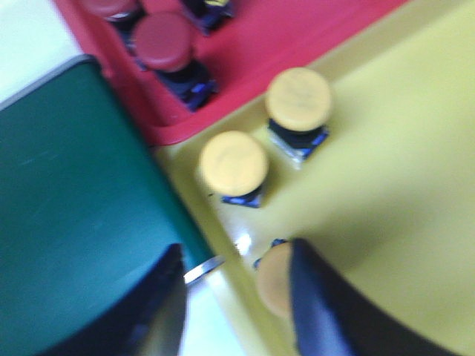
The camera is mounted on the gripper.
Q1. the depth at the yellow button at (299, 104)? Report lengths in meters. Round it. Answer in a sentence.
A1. Relative to the camera, the yellow button at (299, 104) sits at a depth of 0.21 m.

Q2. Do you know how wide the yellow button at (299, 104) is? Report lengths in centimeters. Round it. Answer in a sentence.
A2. Measured across, the yellow button at (299, 104) comes to 4 cm.

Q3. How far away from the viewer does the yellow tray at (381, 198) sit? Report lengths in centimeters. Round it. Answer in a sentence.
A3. The distance between the lens and the yellow tray at (381, 198) is 27 cm.

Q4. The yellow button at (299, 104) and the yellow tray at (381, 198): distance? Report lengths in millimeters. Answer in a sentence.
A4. Taking depth into account, the yellow button at (299, 104) and the yellow tray at (381, 198) are 107 mm apart.

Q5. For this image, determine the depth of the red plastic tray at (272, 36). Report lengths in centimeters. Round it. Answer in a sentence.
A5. The red plastic tray at (272, 36) appears at a camera distance of 30 cm.

